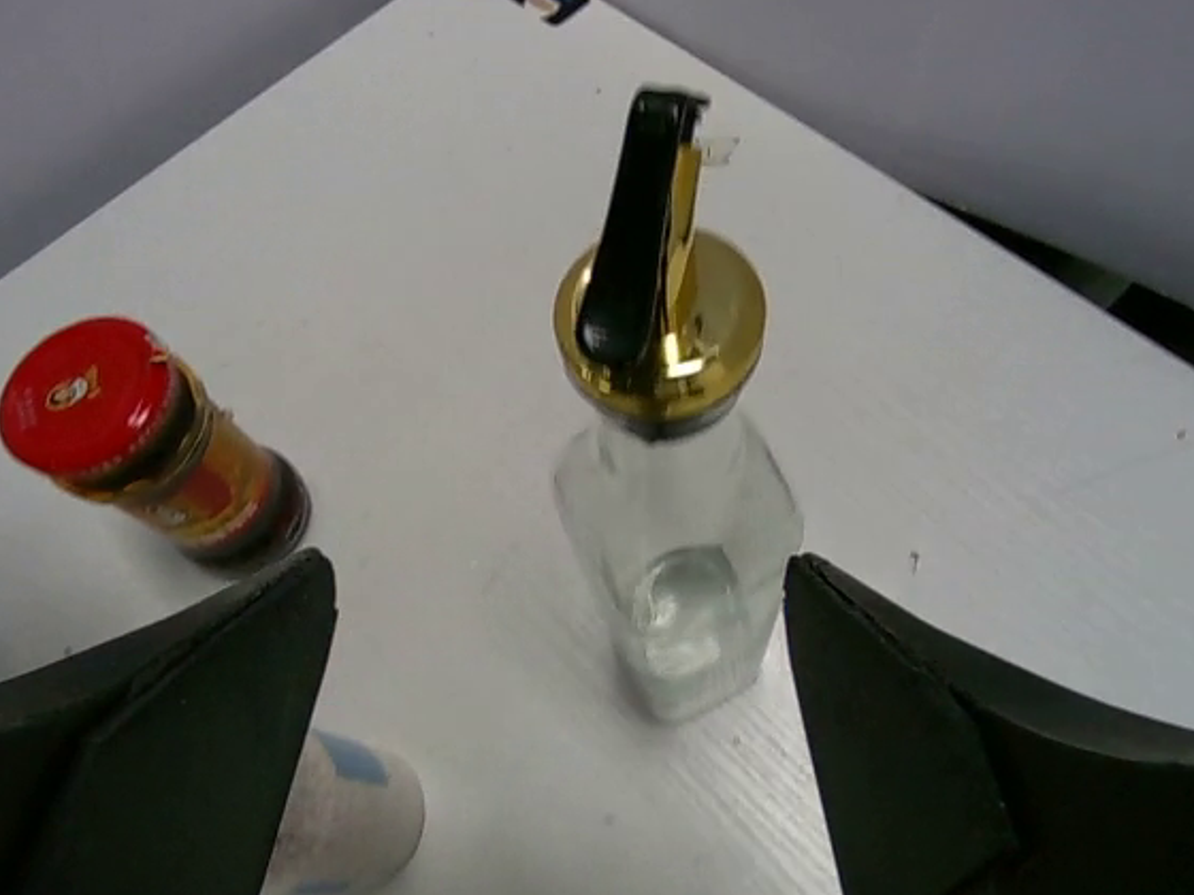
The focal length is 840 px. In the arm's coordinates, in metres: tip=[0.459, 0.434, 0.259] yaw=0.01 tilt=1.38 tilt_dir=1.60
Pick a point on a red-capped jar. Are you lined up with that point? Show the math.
Red-capped jar: pixel (107, 412)
Where the gripper would land if lowered straight down: (639, 774)
Gap right in the picture ≈ -0.180 m
Gap up in the picture ≈ 0.105 m
Picture right, in the arm's axes = (cos(yaw), sin(yaw)) = (cos(0.01), sin(0.01)) = (1.000, 0.010)
Picture up, in the arm's axes = (-sin(yaw), cos(yaw)) = (-0.010, 1.000)
Move = gap right × picture right + gap up × picture up = -0.180 × (1.000, 0.010) + 0.105 × (-0.010, 1.000) = (-0.181, 0.103) m
Goal = tip + move = (0.459, 0.434) + (-0.181, 0.103) = (0.278, 0.537) m
Distance to move = √((-0.181)² + 0.103²) = 0.208 m
Lined up (within 0.02 m)? 0.208 ≥ 0.02, so no
